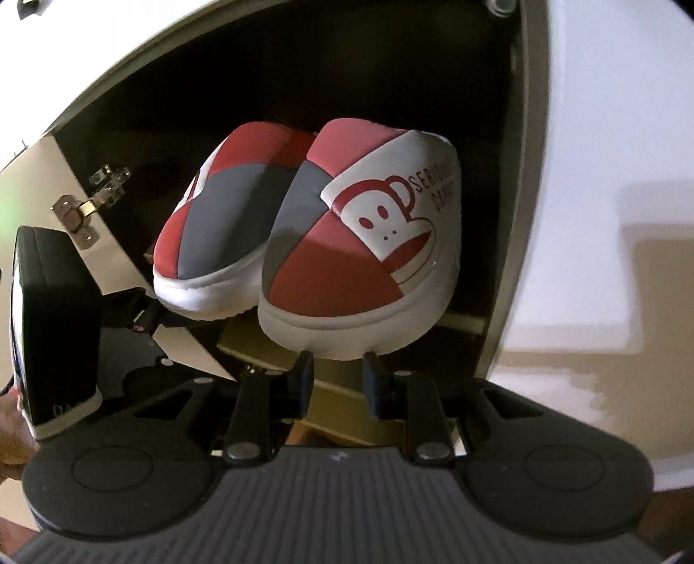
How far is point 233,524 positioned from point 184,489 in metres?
0.01

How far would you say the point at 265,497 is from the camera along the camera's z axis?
0.04 metres

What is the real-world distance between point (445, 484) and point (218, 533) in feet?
0.12

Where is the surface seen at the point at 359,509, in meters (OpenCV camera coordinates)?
(0.003, 0.037, 0.042)

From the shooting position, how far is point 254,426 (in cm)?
6.6

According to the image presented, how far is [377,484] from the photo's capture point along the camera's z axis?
0.156ft

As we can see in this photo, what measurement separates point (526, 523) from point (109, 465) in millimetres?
73

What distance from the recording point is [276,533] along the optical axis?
3.6 cm

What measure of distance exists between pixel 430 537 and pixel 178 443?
51mm

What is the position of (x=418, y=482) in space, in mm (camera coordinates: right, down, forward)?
(14, 36, 47)

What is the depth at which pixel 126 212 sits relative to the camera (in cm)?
37.2

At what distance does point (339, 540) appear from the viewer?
0.04 meters

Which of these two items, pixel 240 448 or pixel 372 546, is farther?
pixel 240 448

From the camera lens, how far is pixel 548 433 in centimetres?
5.4

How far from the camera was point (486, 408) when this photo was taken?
70mm

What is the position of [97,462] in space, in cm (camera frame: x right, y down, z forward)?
(-4.7, 3.6, 4.2)

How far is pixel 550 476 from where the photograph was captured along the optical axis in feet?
0.14

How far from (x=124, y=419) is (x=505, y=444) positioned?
85 mm

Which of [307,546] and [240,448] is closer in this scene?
[307,546]
